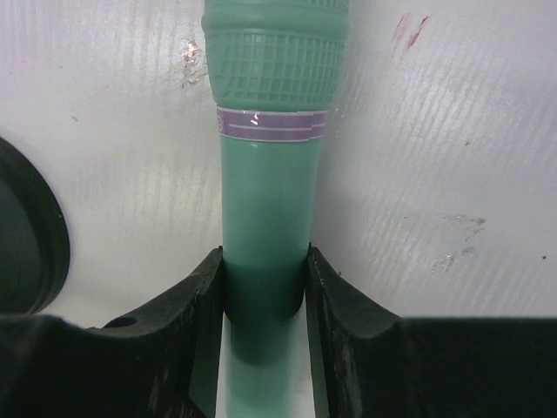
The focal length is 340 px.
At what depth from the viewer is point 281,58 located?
9.3 cm

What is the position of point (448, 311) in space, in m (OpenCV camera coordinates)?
(0.076, 0.045, 0.153)

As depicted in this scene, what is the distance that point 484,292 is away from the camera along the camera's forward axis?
5.82 inches

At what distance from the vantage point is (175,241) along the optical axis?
0.529 feet

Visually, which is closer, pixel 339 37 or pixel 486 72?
pixel 339 37

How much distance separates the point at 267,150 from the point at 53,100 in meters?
0.11

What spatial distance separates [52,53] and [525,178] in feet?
0.65

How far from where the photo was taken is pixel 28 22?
0.458ft

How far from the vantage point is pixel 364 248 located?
0.15 m

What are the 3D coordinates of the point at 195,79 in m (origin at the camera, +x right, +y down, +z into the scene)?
(-0.035, -0.053, 0.138)

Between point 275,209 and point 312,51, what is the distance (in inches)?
1.89

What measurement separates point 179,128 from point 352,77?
7.3cm

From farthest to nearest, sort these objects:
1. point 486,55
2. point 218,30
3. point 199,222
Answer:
point 199,222 > point 486,55 > point 218,30

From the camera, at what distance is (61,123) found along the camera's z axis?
0.15m

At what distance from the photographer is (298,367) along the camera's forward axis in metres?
0.17

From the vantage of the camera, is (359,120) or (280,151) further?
(359,120)

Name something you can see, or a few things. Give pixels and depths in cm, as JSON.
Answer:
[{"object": "teal microphone", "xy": [265, 174], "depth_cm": 10.7}]

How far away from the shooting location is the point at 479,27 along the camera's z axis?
119 mm
